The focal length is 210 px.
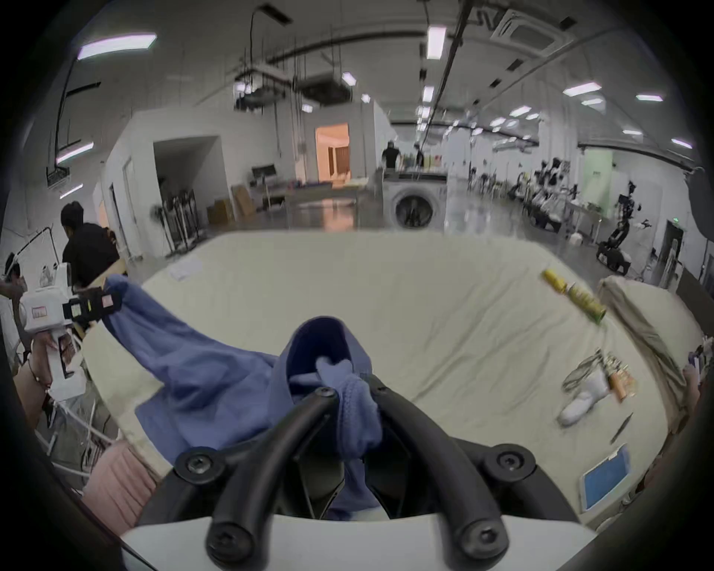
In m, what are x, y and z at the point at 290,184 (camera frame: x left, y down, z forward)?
(0.680, -1.037, 1.938)

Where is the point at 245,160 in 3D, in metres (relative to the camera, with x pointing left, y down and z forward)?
(3.110, -3.505, 4.698)

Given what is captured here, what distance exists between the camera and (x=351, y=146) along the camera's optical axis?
573.8cm

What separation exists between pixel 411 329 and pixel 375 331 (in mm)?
80

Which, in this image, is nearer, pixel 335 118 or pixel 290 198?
pixel 290 198

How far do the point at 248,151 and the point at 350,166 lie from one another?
320.0cm

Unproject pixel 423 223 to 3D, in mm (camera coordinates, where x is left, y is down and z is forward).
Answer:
(-641, -605, 1929)

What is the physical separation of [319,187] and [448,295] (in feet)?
5.52

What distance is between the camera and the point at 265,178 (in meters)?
5.21

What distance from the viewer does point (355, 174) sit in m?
6.21

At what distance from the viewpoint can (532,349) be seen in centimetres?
34.5

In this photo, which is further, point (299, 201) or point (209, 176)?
point (209, 176)

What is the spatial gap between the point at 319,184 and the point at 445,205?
1.20m

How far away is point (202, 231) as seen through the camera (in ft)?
13.95

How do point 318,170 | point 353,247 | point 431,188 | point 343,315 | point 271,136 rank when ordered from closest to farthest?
point 343,315
point 353,247
point 431,188
point 271,136
point 318,170

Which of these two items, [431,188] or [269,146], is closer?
[431,188]

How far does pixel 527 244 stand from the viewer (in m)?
0.84

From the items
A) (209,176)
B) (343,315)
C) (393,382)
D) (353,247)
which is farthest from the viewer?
(209,176)

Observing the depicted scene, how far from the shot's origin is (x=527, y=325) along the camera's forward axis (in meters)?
0.41

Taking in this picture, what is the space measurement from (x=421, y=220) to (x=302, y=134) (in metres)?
6.17

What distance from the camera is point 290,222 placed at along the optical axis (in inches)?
88.66

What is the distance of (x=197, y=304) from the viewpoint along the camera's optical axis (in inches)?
22.10

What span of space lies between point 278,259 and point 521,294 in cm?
86.6
